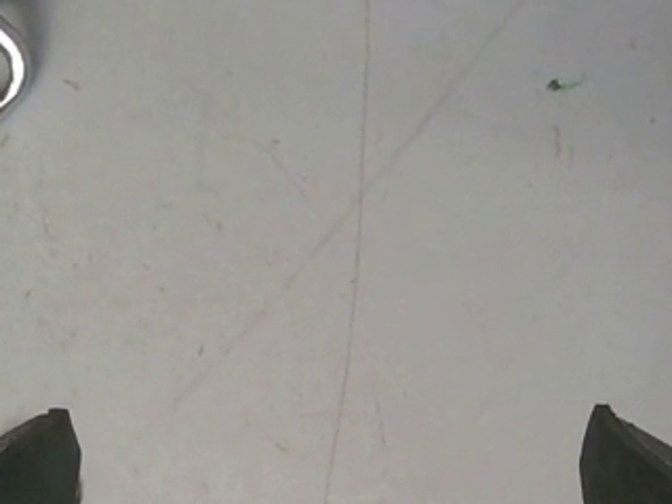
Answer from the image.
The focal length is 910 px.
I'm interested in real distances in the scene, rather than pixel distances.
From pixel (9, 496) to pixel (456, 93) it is 236 mm.
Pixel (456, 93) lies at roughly 318 mm from the camera.
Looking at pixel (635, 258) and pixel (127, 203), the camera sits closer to pixel (635, 258).
